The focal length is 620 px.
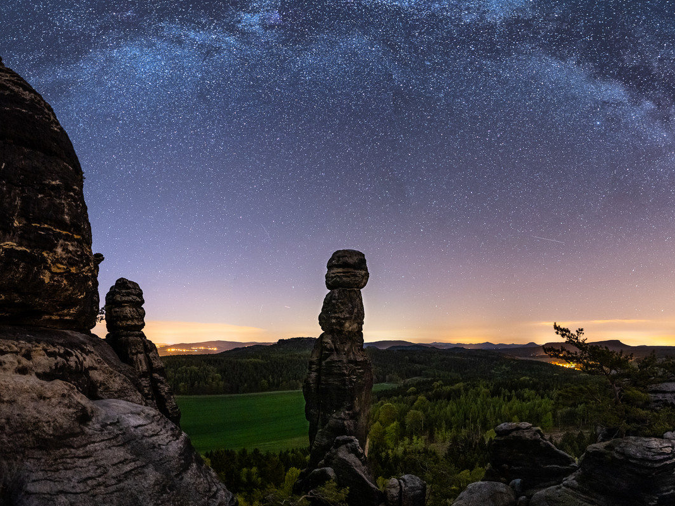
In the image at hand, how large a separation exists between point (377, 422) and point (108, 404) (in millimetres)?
55856

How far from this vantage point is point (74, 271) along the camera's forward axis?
1472 cm

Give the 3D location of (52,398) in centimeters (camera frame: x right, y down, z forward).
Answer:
(-458, 250, 1247)

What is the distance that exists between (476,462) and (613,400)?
31734mm

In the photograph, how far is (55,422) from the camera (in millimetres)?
12068

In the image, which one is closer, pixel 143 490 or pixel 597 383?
pixel 143 490

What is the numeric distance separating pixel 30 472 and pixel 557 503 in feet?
57.1

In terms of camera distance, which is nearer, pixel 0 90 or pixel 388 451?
pixel 0 90

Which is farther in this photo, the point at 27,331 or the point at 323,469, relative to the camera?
the point at 323,469

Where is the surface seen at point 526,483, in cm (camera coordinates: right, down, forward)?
(839, 1011, 2583)

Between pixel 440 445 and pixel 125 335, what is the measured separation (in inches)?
1910

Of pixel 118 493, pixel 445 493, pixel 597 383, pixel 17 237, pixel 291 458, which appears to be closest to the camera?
pixel 118 493

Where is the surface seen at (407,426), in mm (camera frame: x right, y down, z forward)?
(9370, 21031, 75587)

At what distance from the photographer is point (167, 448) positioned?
1263 cm

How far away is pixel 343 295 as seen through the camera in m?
35.1

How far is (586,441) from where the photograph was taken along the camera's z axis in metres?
54.6

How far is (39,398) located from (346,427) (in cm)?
2297

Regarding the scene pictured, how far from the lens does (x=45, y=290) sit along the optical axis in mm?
14138

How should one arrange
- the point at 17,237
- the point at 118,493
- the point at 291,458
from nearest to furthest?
1. the point at 118,493
2. the point at 17,237
3. the point at 291,458

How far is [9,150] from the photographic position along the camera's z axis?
1384 cm

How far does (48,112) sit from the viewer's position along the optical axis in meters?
15.0

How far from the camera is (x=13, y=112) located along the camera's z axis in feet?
46.2

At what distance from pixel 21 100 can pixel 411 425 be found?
67.8m
